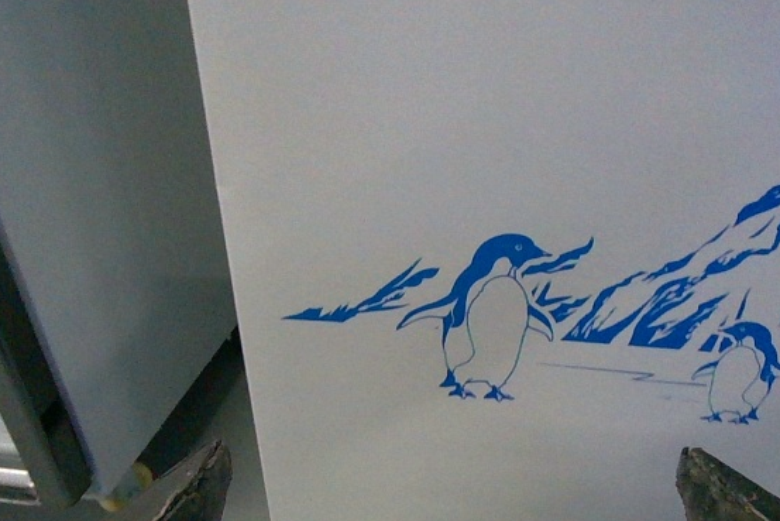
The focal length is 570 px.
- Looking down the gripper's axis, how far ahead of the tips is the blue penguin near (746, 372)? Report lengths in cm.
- 21.1 centimeters
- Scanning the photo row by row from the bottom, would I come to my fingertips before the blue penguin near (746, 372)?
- yes
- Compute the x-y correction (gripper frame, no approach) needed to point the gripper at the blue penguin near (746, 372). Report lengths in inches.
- 8.0 inches to the right, 4.6 inches down
